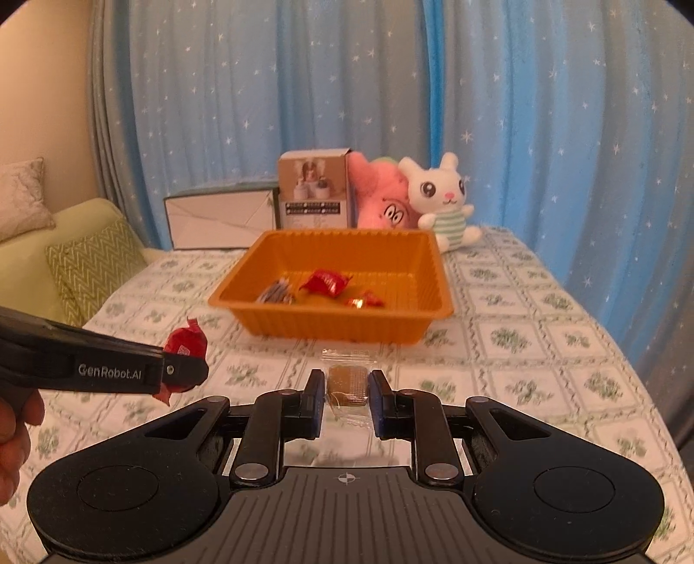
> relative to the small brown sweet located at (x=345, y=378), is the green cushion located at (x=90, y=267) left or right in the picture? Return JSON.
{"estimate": "left"}
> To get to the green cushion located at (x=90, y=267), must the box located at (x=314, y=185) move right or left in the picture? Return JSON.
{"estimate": "left"}
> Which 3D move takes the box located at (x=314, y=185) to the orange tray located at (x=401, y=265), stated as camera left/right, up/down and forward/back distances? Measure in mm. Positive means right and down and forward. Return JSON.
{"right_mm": 145, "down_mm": 164, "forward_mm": -90}
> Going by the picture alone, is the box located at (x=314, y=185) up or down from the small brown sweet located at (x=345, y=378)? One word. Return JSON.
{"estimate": "up"}
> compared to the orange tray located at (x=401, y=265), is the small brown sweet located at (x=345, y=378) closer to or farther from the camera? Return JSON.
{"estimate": "closer"}
